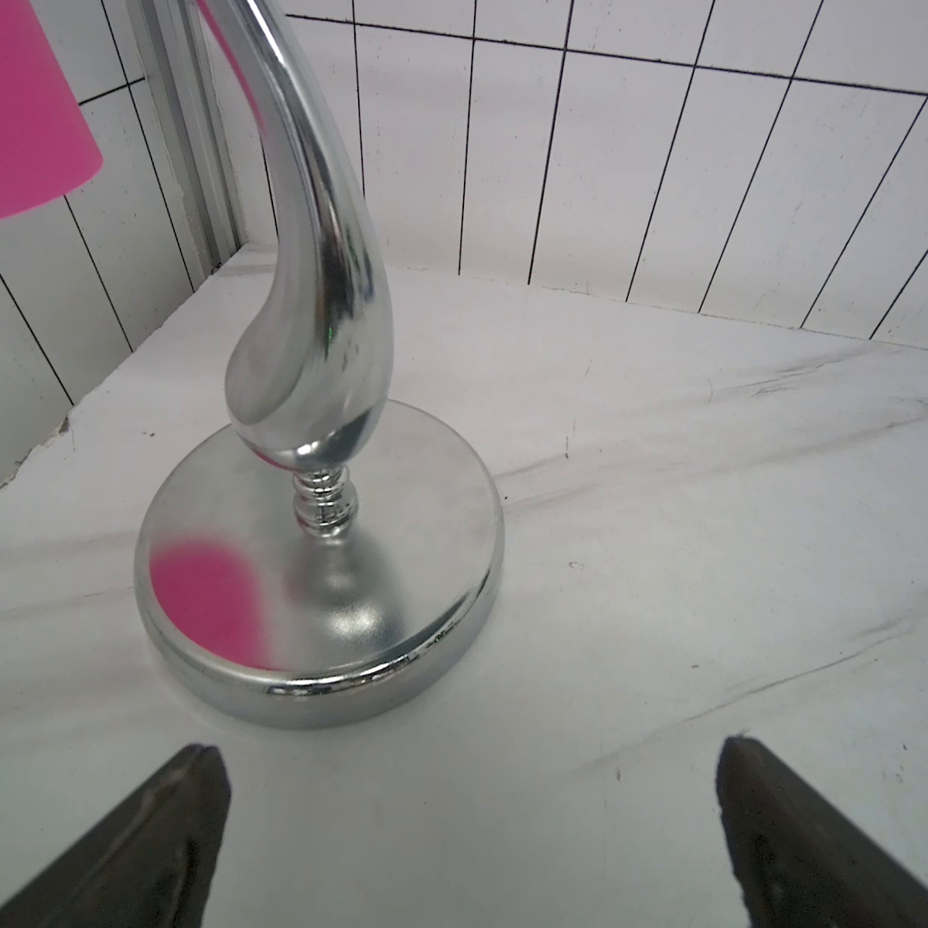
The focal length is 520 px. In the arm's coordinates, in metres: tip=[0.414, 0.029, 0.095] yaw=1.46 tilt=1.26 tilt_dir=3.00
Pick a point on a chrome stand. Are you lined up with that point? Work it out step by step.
Chrome stand: pixel (319, 574)
Where the gripper would land if it went straight down: (423, 859)
Error right in the picture ≈ -0.042 m
Error up in the picture ≈ 0.078 m
Picture right, in the arm's axes = (cos(yaw), sin(yaw)) = (cos(1.46), sin(1.46)) = (0.111, 0.994)
Picture up, in the arm's axes = (-sin(yaw), cos(yaw)) = (-0.994, 0.111)
Move = error right × picture right + error up × picture up = -0.042 × (0.111, 0.994) + 0.078 × (-0.994, 0.111) = (-0.082, -0.033) m
Goal = tip + move = (0.414, 0.029) + (-0.082, -0.033) = (0.332, -0.004) m
Length of the move = √((-0.082)² + (-0.033)²) = 0.088 m
Lined up (within 0.02 m)? 0.088 ≥ 0.02, so no
